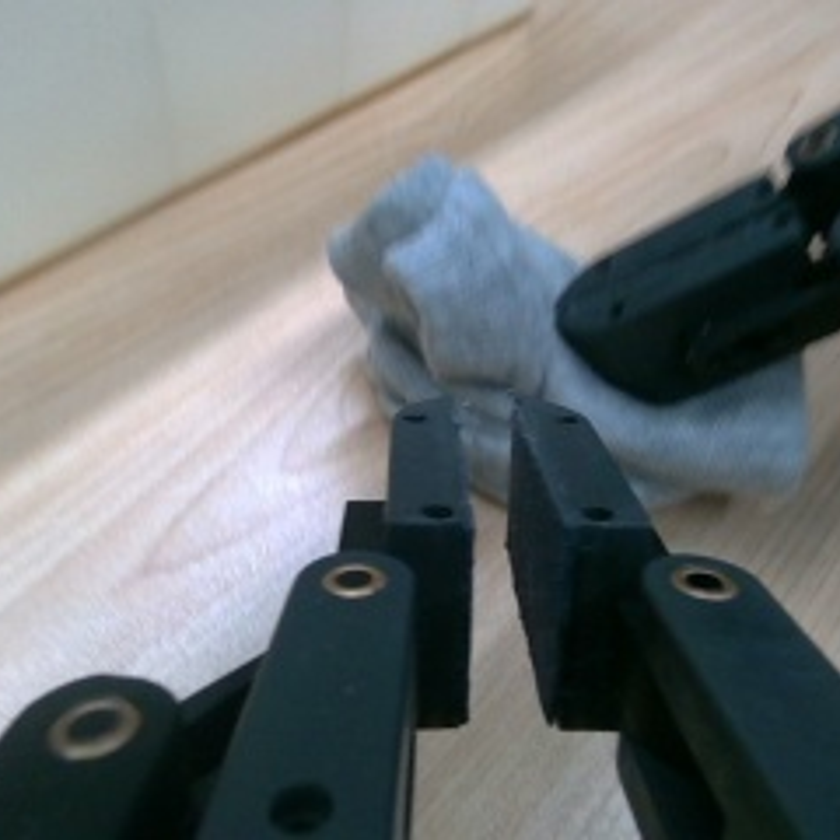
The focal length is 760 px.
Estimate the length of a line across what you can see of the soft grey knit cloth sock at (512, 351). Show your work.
True size: about 8.3 cm
Edges: (331, 247), (756, 492)
Size in pixels = sqrt((756 - 331)^2 + (492 - 247)^2) = 491 px
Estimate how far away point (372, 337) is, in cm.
13.9
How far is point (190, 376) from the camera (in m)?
0.158
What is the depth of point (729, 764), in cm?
5.2
